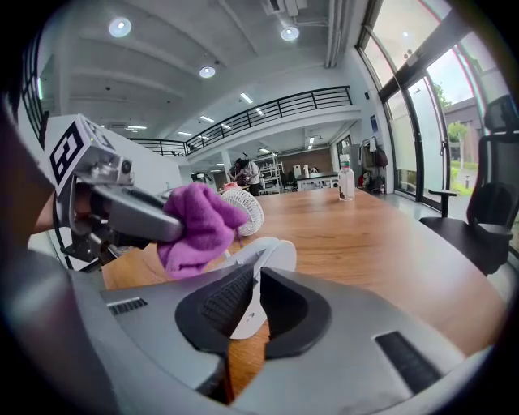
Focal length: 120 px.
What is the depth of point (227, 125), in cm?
447.5
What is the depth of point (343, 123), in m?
3.387
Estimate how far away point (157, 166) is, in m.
3.029
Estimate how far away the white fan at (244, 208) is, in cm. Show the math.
Real size ≈ 13.5 cm
Edges: (234, 188), (256, 232)
Apparent size = √((256 - 234)² + (232 - 188)²) = 49 px
Depth = focal length · real size / apparent size = 120 · 13.5 / 49 = 33.1 cm
